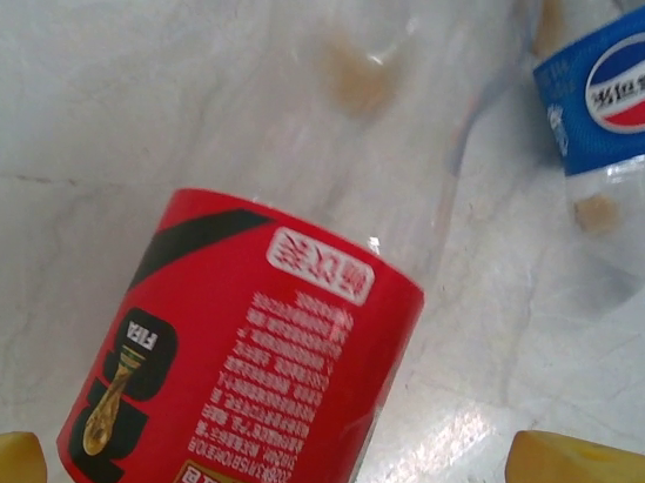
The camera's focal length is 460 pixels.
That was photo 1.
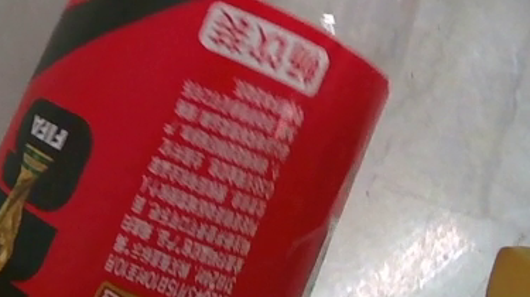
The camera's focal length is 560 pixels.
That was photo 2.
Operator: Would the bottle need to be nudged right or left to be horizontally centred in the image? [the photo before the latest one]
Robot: Right.
